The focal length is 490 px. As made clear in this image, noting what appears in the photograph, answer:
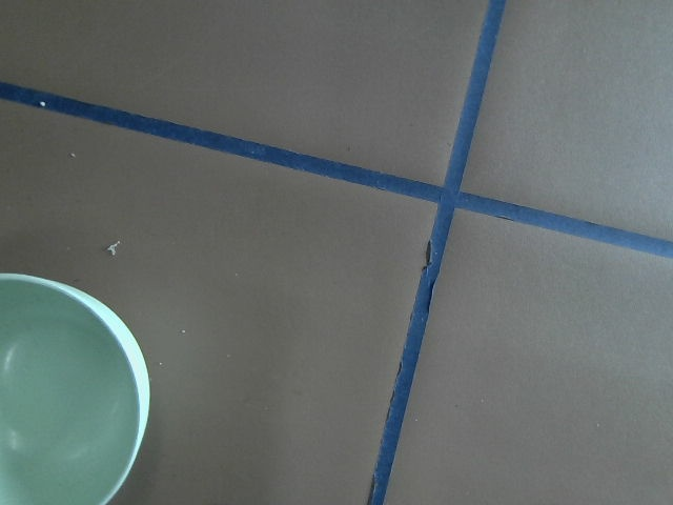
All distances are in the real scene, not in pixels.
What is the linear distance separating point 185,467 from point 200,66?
9.64 inches

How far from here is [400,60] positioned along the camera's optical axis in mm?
291

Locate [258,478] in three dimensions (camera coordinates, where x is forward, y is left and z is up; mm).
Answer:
(302, 49, -141)

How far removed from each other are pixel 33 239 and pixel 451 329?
0.261 metres

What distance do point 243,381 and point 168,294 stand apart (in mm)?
70

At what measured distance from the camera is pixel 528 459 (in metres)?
0.302

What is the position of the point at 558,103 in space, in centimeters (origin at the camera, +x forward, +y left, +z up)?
(29.3, -13.3, 8.9)

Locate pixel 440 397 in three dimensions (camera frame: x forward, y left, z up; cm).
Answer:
(30.0, -6.3, -9.0)

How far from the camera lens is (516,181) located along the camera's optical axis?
0.295 m

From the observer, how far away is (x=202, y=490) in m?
0.302

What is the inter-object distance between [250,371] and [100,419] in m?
0.091

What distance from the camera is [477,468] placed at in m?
0.302

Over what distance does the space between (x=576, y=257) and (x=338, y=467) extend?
19.6 cm

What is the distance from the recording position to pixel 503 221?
29.6 cm

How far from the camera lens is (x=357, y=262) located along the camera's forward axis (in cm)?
29.6

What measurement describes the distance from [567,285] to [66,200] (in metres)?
0.309

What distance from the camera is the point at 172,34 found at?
11.40 inches

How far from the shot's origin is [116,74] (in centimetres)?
29.0
